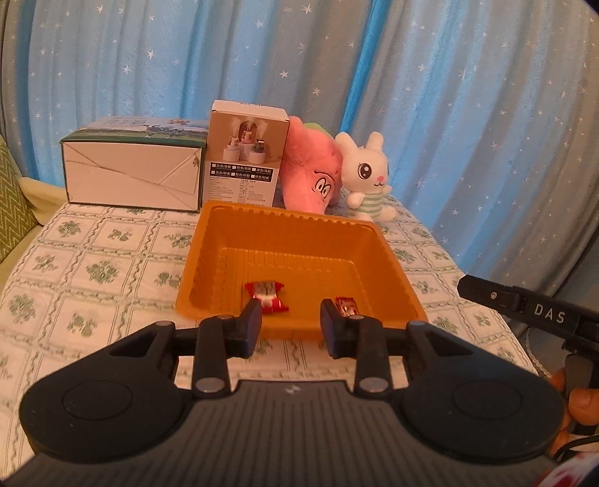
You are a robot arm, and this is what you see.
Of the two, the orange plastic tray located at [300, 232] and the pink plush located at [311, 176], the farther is the pink plush.
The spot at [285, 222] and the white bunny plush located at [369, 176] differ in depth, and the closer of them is the spot at [285, 222].
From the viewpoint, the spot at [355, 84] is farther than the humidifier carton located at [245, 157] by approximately 14 cm.
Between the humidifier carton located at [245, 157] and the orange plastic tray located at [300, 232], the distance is 16 cm.
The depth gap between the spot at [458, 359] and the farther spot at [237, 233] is 35 cm.
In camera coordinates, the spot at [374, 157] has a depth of 51 cm.
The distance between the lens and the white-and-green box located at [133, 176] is 42 cm.
